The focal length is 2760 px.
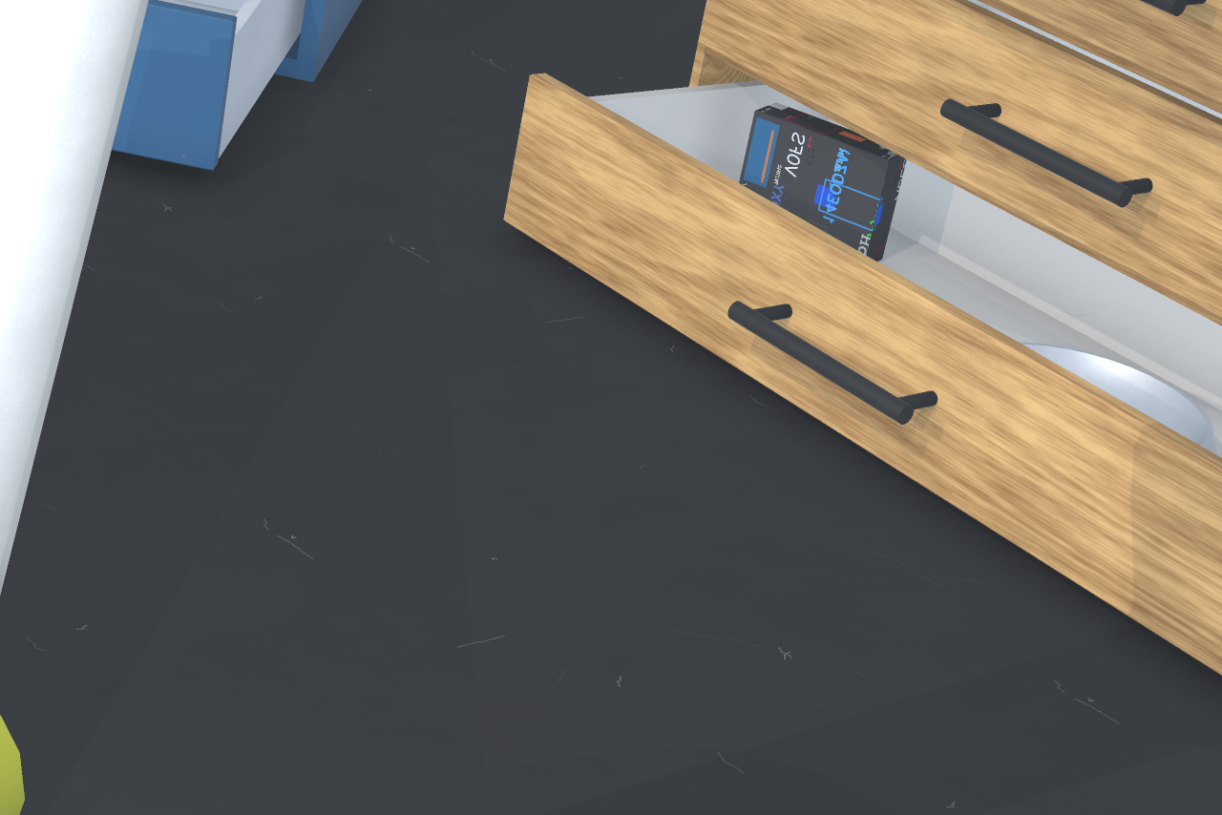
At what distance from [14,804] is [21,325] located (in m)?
0.187

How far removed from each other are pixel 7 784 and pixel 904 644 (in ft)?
1.862

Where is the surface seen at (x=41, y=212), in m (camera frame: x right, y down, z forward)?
(-0.146, -0.050, 0.706)

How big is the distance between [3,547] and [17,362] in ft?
0.215

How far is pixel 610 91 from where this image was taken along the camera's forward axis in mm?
1964

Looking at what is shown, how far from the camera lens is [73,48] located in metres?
0.683

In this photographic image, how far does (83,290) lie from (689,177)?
0.340 metres

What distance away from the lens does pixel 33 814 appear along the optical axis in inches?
41.44

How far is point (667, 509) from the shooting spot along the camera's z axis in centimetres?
138.5

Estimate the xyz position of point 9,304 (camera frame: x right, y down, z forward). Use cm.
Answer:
(-15.6, -2.7, 71.7)

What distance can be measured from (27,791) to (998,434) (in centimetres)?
55.4

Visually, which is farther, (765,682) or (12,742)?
(765,682)

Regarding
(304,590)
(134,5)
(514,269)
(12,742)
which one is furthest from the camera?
(514,269)

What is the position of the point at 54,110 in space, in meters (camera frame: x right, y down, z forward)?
(-0.139, -0.074, 0.691)

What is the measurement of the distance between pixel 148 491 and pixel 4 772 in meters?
0.474

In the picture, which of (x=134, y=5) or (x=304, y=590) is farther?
(x=304, y=590)

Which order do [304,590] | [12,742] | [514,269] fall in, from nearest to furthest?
[12,742] < [304,590] < [514,269]

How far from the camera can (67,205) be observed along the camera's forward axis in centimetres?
71.0

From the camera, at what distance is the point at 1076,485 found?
53.73 inches

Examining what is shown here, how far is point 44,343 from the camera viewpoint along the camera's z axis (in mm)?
733

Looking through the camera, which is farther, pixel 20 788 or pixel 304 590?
pixel 304 590

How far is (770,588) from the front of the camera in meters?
1.329

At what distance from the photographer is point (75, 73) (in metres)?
0.688
